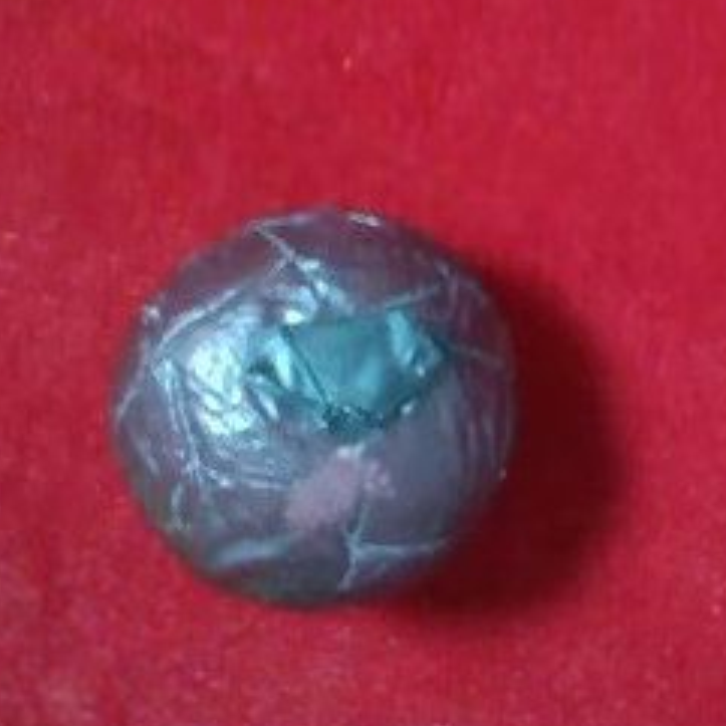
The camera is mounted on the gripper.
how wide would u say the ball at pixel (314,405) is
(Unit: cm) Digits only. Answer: 5.7
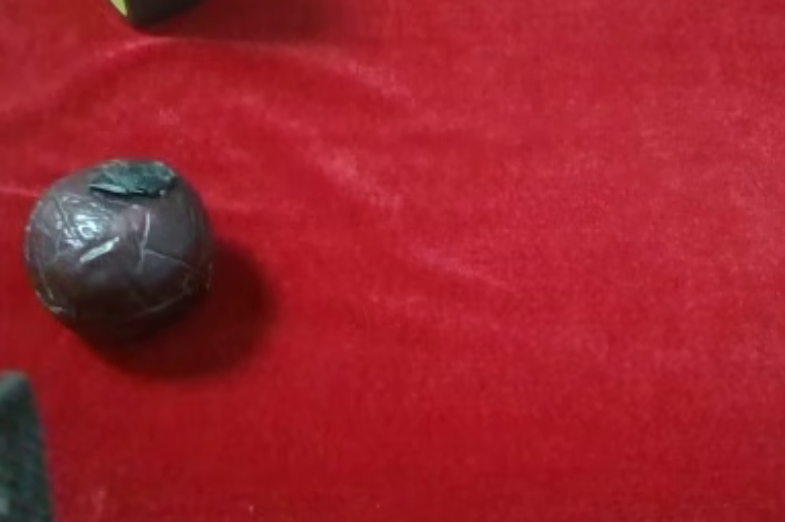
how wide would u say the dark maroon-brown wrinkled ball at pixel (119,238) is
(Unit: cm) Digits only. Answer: 5.7
